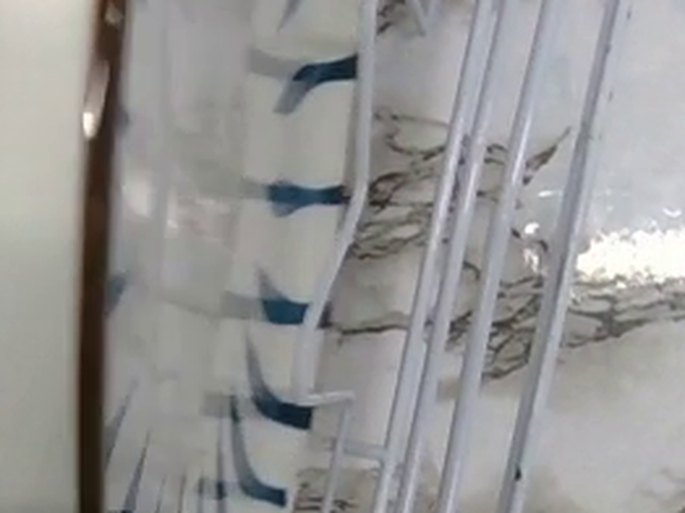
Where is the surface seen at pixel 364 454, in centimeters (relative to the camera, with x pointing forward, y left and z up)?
(27.3, -0.6, -5.2)

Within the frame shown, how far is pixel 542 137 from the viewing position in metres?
0.276

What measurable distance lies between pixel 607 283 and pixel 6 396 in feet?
0.712

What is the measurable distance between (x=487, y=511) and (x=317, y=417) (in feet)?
0.165

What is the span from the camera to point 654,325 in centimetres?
27.3

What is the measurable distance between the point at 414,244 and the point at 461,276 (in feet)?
0.047

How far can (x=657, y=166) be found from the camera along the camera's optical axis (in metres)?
0.275

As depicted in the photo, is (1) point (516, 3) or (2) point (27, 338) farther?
(1) point (516, 3)

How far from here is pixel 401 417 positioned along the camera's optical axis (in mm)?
273

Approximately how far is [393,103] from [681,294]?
86mm

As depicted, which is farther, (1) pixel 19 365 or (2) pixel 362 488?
(2) pixel 362 488

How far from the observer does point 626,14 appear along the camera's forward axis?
0.902 feet

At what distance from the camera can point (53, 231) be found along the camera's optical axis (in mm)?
74

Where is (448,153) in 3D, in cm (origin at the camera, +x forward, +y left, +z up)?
(27.6, -2.6, 2.5)

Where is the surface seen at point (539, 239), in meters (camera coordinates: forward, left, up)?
(0.275, -0.049, 0.003)

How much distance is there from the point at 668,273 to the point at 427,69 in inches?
3.09

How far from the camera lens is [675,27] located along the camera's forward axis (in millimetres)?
277

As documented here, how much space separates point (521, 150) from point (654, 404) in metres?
0.072

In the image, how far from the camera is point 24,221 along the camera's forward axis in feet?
0.243

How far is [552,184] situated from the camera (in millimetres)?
276
